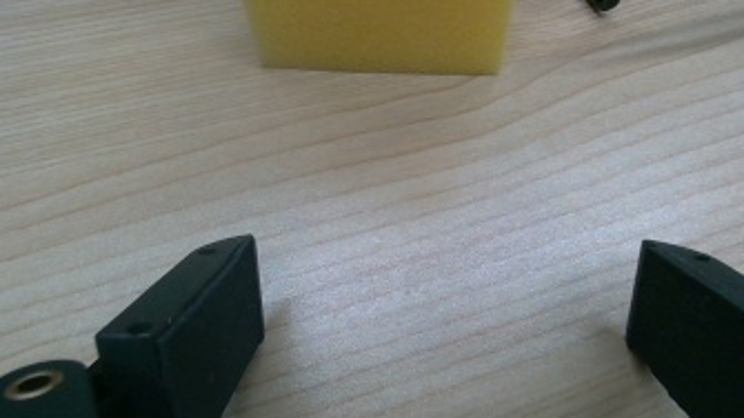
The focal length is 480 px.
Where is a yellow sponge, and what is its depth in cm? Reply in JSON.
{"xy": [414, 21], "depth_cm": 12.4}
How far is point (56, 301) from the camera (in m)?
0.106
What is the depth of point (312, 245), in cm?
11.3
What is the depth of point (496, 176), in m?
0.123
